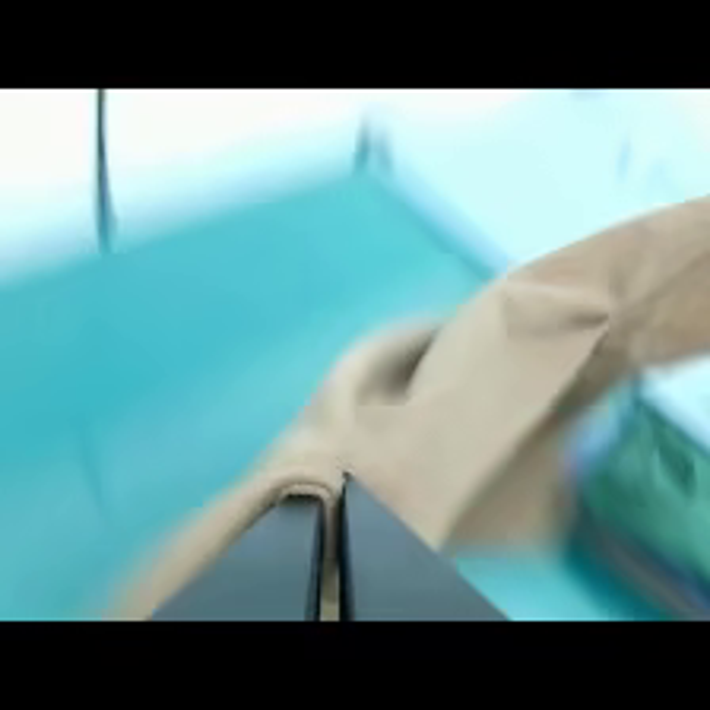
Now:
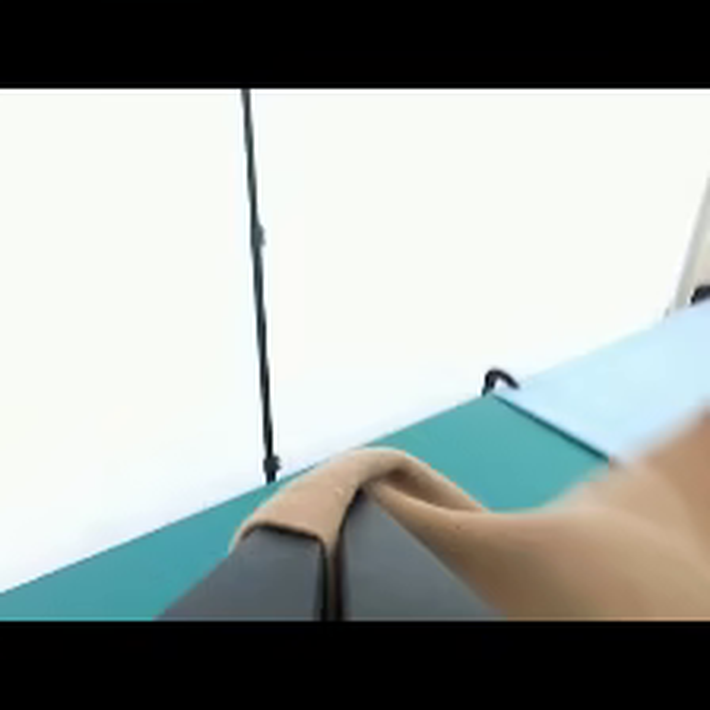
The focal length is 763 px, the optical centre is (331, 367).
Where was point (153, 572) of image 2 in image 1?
out of view
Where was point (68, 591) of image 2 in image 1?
out of view
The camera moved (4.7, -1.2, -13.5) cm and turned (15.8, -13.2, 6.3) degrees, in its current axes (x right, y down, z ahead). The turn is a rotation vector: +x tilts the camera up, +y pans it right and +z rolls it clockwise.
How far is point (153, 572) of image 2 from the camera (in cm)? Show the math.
Same point in image 1: out of view, so can't triangulate
Depth ~ 106.4 cm
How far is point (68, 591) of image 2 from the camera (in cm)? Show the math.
Same point in image 1: out of view, so can't triangulate
Depth ~ 103.4 cm
